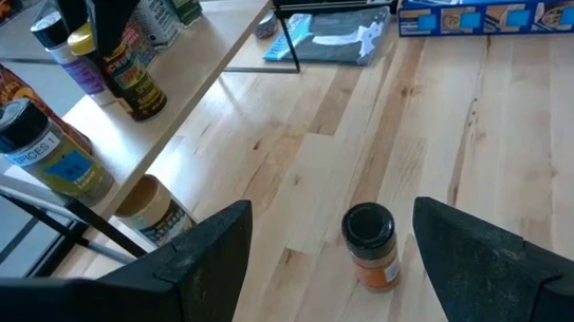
Input: What's the z-distance of the small dark-capped orange spice jar @ x=368, y=246 from the camera? In inches, please.
Output: Around 10.9 inches.
Input: Is point x=351, y=181 in excess of 9 inches from the lens?
Output: yep
Input: How much larger is the depth of point x=413, y=74 than that of point x=399, y=194? In inches, please.
Output: The gap is 4.8 inches.
